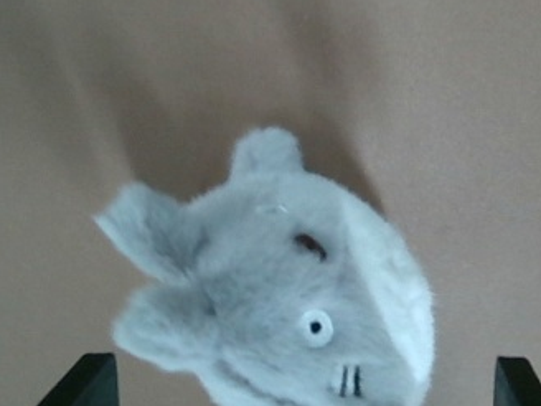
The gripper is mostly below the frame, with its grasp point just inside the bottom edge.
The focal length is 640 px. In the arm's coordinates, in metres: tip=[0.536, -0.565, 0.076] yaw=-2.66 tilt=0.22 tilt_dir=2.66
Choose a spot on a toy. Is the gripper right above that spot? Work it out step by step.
Toy: pixel (284, 307)
Where the gripper would land: (304, 374)
Offset right in the picture ≈ -0.004 m
Offset up in the picture ≈ 0.018 m
Picture right, in the arm's axes = (cos(yaw), sin(yaw)) = (cos(-2.66), sin(-2.66)) = (-0.886, -0.463)
Picture up, in the arm's axes = (-sin(yaw), cos(yaw)) = (0.463, -0.886)
Move = offset right × picture right + offset up × picture up = -0.004 × (-0.886, -0.463) + 0.018 × (0.463, -0.886) = (0.012, -0.014) m
Target = tip + move = (0.536, -0.565) + (0.012, -0.014) = (0.548, -0.579) m
Length of the move = √(0.012² + (-0.014)²) = 0.018 m
Lined up (within 0.02 m)? 0.018 < 0.02, so yes
